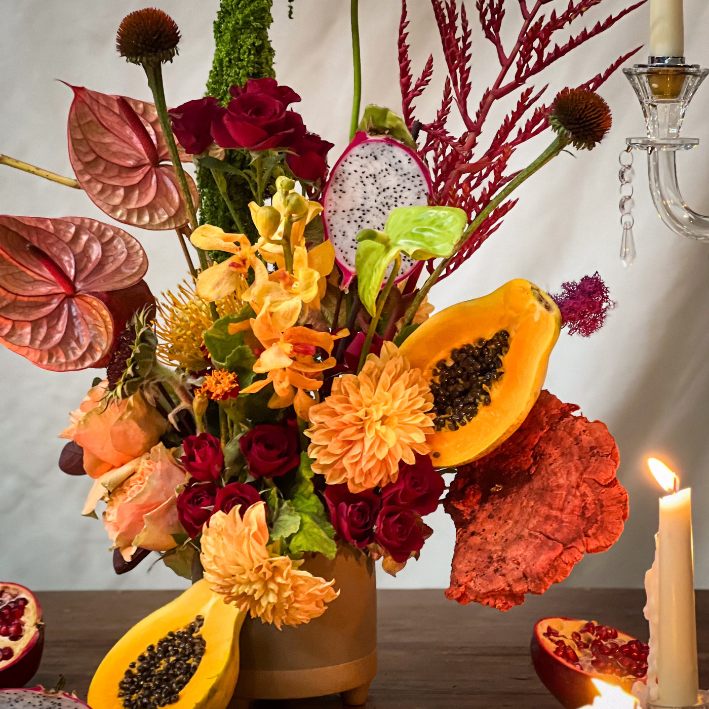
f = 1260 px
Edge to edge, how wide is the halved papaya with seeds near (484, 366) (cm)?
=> It measures about 10.2 cm.
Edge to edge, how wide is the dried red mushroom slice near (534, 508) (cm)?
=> It measures about 11.4 cm.
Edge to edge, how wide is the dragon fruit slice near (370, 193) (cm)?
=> It measures about 7.2 cm.
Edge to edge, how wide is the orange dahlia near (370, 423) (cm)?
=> It measures about 9.9 cm.
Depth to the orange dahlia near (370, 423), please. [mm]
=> About 879 mm from the camera.
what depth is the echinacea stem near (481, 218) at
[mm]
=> It's about 901 mm away.
